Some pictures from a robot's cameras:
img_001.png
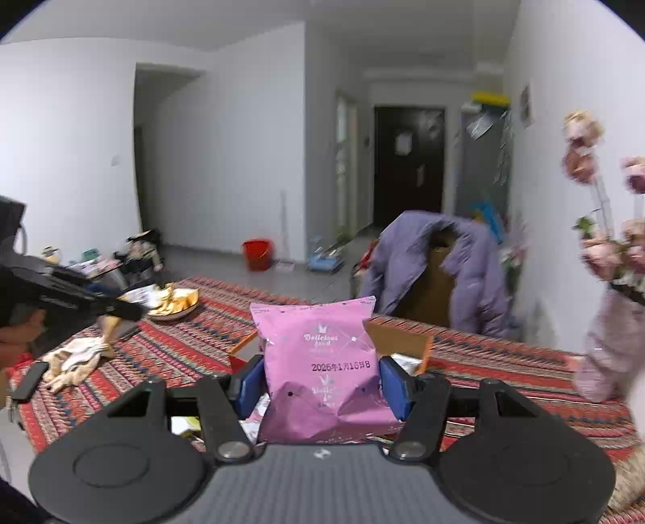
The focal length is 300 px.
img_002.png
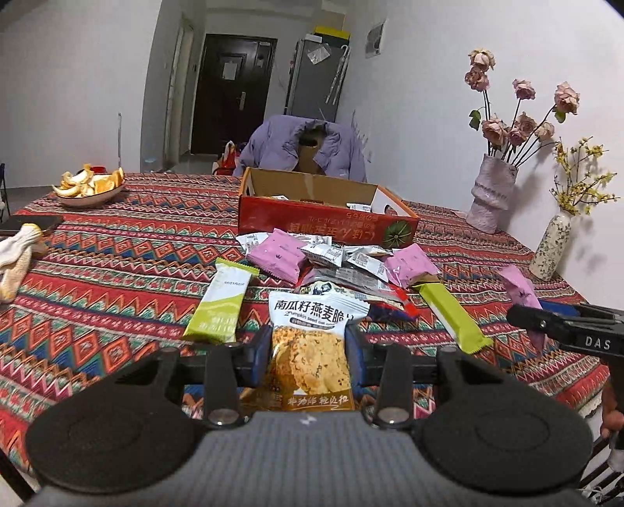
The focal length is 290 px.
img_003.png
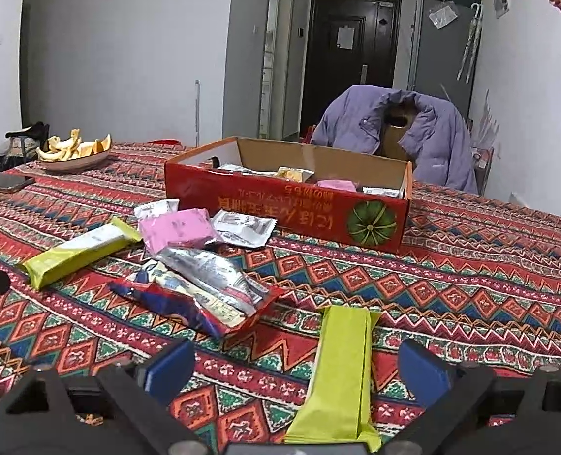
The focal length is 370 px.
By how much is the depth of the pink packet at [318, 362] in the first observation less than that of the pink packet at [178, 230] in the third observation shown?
0.27 metres.

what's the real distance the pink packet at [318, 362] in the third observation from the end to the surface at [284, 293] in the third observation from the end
2.58 metres.

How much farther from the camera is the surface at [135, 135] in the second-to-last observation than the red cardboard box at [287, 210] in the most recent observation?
1.81 metres.

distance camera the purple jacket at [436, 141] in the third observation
1.19 metres.

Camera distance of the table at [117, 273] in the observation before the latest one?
0.32 metres.

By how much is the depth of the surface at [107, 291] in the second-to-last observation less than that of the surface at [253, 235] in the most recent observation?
0.14 metres.

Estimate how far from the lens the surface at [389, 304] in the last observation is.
0.33 metres.

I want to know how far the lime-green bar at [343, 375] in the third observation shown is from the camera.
0.22 metres.

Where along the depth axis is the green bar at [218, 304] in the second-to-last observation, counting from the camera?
0.29 metres.

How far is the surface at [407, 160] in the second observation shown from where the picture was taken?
1.53 metres.

